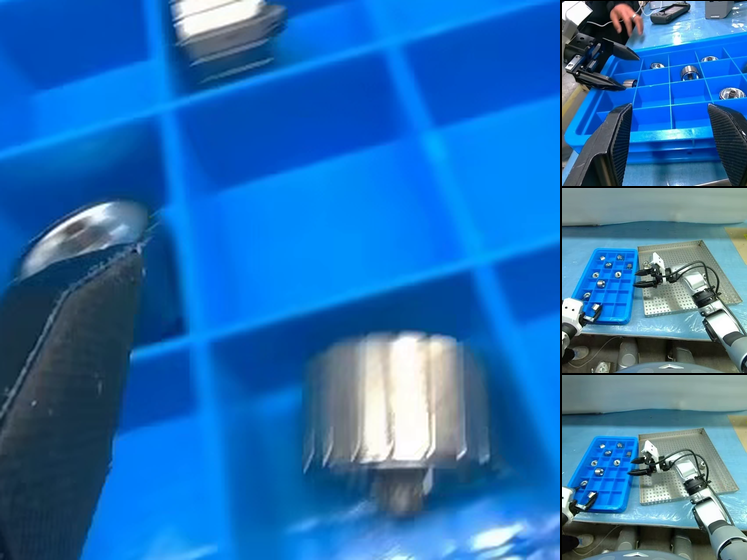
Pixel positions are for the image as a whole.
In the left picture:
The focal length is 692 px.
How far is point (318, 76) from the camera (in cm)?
15.6
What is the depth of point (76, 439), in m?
0.074
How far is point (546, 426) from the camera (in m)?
0.106
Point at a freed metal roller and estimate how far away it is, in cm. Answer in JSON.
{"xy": [399, 406], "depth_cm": 11.9}
